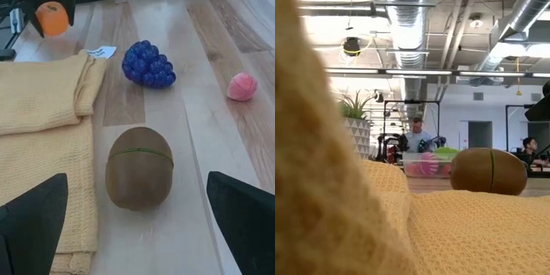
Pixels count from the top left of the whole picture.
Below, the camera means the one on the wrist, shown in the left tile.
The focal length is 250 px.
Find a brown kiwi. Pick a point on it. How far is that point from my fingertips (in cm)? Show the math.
Where the fingertips would meet: pixel (138, 181), depth ≈ 10.9 cm
Brown kiwi: pixel (138, 167), depth ≈ 17.3 cm
Ahead = object depth - fingertip depth = 17.3 - 10.9 = 6.4 cm
Right of the fingertips ≈ 0.6 cm
Down from the fingertips ≈ 0.1 cm
Total distance = sqrt(ahead^2 + right^2 + down^2) = sqrt(6.4^2 + 0.6^2 + 0.1^2) = 6.4 cm
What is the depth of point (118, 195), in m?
0.177
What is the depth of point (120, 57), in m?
0.363
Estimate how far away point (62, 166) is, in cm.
22.7
